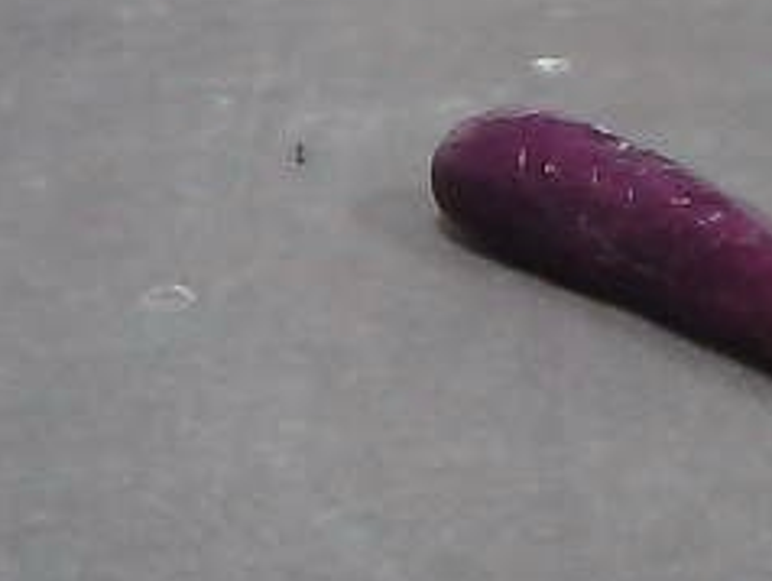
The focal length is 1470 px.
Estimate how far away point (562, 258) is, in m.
0.42
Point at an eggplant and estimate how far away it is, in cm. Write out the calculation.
Position in the image: (585, 209)
Opposite edges: (663, 322), (719, 190)
Size in the image = sqrt((719 - 663)^2 + (322 - 190)^2) = 143 px
Actual size ≈ 3.9 cm
Depth = focal length * actual size / size in the image = 1470 * 3.9 / 143 = 40.1 cm
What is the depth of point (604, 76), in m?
0.57
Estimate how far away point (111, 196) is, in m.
0.47
